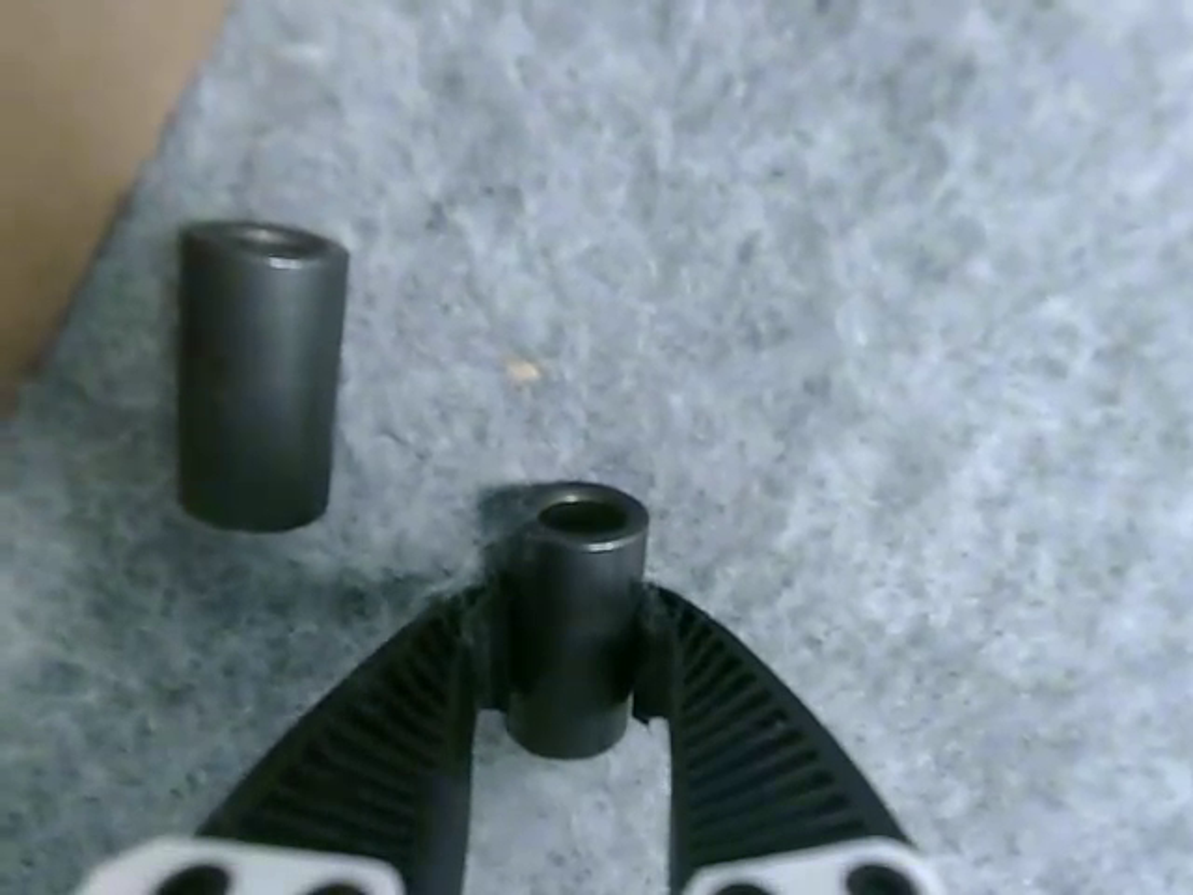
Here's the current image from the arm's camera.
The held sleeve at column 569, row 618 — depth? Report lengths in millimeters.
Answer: 115
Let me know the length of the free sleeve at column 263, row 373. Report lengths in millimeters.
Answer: 44
